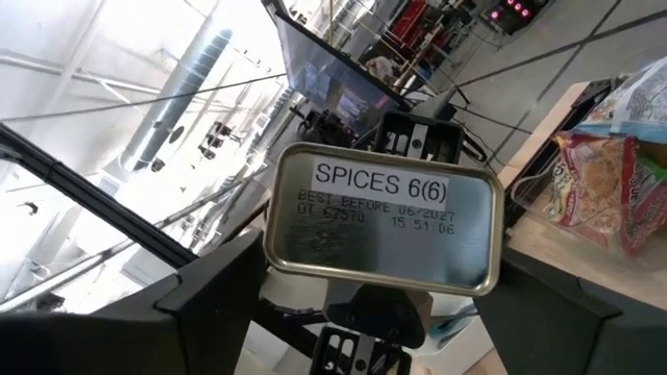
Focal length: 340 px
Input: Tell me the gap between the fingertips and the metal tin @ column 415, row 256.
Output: Approximately 3.3 centimeters.
